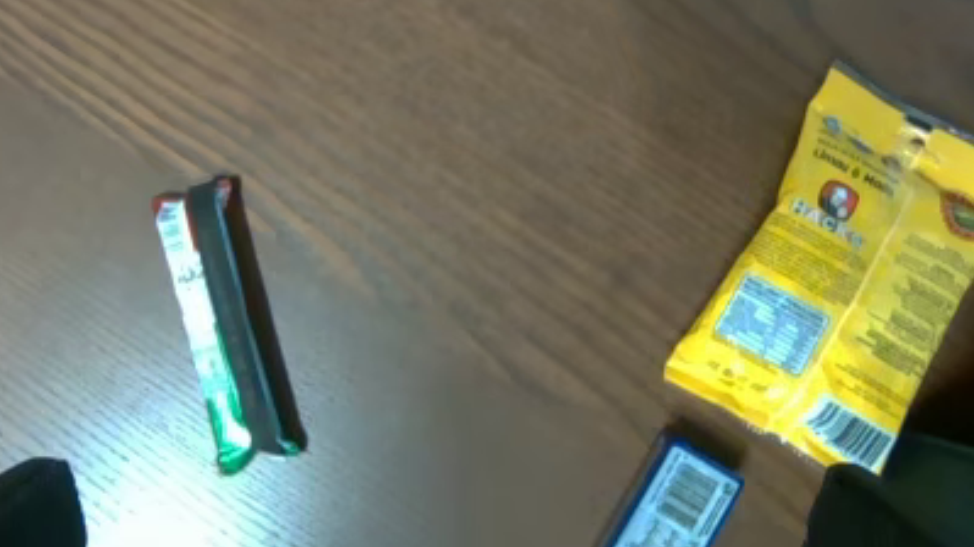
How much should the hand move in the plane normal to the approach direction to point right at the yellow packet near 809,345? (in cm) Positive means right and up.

[16.8, -13.5]

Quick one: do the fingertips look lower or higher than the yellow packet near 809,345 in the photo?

lower

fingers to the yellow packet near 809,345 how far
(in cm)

31.3

